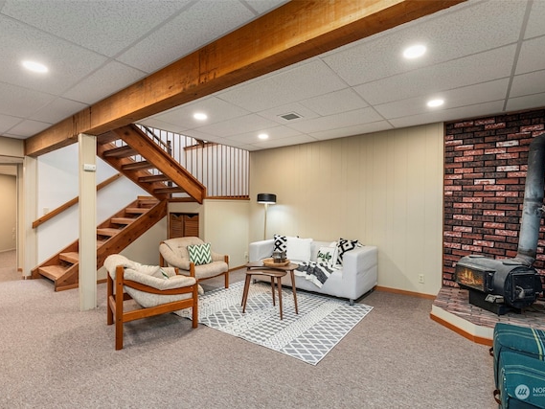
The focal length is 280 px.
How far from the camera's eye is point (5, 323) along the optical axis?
10.9 feet

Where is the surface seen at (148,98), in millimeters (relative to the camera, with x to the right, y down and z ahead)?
(-1167, -1007, 2729)

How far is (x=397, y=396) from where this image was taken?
202cm

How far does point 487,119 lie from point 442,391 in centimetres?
339

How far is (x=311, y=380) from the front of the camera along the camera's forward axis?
86.6 inches

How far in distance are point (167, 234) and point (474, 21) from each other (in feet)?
19.4

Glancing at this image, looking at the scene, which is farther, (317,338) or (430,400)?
(317,338)

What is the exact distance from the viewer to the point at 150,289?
2.89 m

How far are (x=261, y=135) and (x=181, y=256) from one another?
2369 mm

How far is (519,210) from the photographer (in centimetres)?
348

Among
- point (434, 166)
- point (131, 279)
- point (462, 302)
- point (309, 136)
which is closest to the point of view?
point (131, 279)

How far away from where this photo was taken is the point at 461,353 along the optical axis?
100 inches

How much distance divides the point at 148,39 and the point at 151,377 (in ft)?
8.40

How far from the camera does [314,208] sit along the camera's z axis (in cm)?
523

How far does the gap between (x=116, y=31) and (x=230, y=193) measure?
496 centimetres

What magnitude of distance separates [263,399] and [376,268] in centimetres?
301

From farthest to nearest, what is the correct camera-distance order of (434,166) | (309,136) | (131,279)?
(309,136) > (434,166) > (131,279)

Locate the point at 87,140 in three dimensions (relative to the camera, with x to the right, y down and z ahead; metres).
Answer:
(-2.40, -0.84, 3.77)

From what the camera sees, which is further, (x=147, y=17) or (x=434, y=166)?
(x=434, y=166)

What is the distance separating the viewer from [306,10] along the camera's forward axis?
164cm

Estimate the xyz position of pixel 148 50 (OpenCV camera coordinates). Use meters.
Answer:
(-0.96, -1.20, 2.24)

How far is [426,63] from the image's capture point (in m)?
2.31
